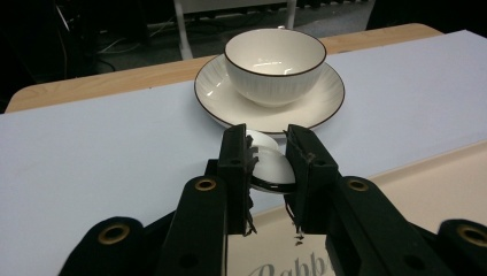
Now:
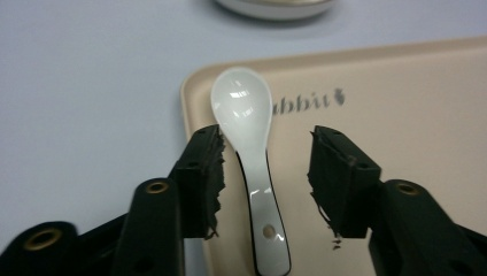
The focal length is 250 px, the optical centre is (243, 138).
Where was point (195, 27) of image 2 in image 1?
[195, 150]
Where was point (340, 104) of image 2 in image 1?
hidden
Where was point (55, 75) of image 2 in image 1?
[55, 244]
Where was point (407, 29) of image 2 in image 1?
[406, 128]
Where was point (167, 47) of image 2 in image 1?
[168, 186]
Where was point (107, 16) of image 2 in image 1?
[103, 143]
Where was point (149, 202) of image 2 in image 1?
on the gripper
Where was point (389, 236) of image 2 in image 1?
on the gripper
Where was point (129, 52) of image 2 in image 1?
[130, 198]
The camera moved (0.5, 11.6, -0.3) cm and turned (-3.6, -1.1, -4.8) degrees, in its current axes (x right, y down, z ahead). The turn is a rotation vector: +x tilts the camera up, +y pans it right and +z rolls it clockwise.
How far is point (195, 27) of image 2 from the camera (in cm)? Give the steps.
Match in image 1: (195, 150)
Lens distortion: small
Without the rotation = (195, 150) rotated by (3.6, 1.1, 4.8) degrees = (200, 130)
Parallax in y = 130 − 27 = 103 px
Pixels from centre = 130 − 138 = -8 px
Depth = (focal length × move down − pixels from centre × move ahead) / parallax = (250 × 11.6 − (-8) × (-0.3)) / 103 = (2900 − 2.4) / 103 = 2897.6 / 103 = 28.1 cm
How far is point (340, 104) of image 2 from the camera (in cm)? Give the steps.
Match in image 1: hidden, so can't triangulate
Estimated depth ≈ 20.0 cm
